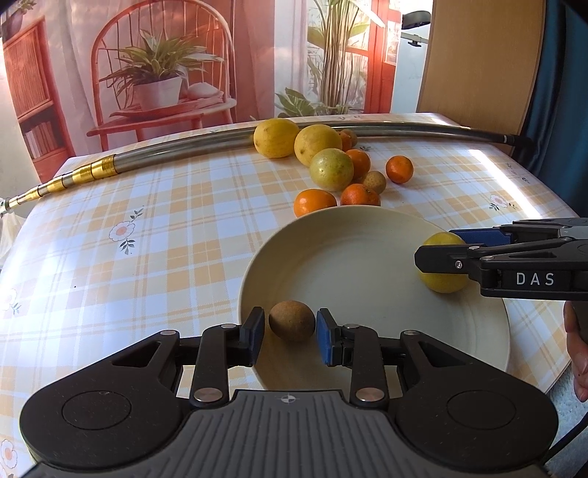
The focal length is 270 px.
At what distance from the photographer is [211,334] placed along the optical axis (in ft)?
0.314

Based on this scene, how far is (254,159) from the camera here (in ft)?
1.159

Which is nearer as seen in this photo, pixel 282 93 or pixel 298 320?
pixel 298 320

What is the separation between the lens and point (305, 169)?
334 millimetres

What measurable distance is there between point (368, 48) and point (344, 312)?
2.635 feet

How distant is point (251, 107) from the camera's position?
2.395 feet

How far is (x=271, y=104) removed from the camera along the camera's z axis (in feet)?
2.411

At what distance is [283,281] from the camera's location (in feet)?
0.657

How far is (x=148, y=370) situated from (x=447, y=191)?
1.204 feet

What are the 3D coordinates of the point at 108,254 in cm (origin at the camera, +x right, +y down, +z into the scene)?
(-17.6, 0.7, 22.8)

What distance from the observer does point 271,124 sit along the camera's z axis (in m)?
0.318

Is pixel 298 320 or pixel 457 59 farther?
pixel 457 59

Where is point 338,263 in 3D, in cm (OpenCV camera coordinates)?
(4.0, 1.2, 21.8)

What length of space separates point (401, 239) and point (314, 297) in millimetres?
99

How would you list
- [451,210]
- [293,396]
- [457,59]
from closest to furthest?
1. [293,396]
2. [451,210]
3. [457,59]

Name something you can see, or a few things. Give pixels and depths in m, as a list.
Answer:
- table (147, 235): 0.248 m
- small brown longan-like fruit (292, 320): 0.151 m
- greenish round citrus (331, 169): 0.271 m
- cream plate (353, 257): 0.222 m
- long telescopic metal pole (190, 150): 0.352 m

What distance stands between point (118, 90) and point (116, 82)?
2.6 centimetres

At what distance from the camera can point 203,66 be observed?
600 millimetres
